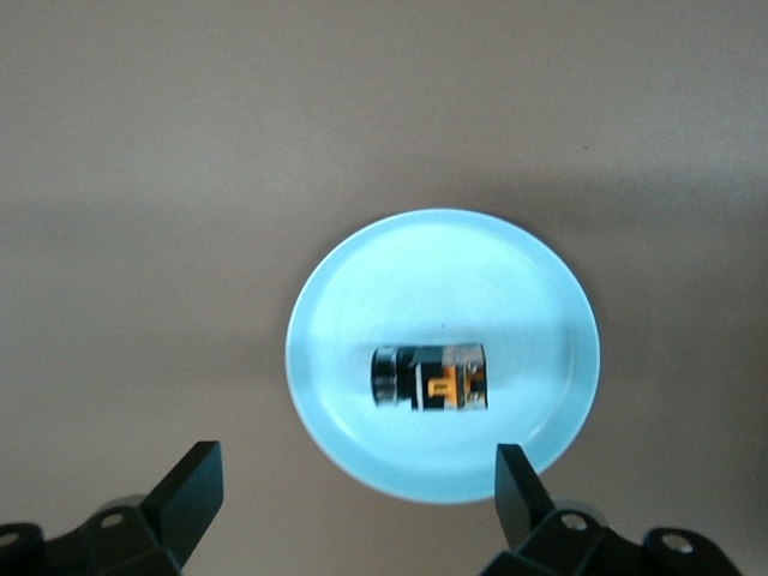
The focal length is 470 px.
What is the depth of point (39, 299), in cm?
31.2
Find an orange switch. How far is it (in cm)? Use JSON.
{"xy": [431, 376], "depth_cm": 26.1}
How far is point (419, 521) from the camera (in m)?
0.325
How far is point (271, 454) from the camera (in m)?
0.323
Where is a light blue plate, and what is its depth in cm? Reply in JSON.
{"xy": [444, 270], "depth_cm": 27.5}
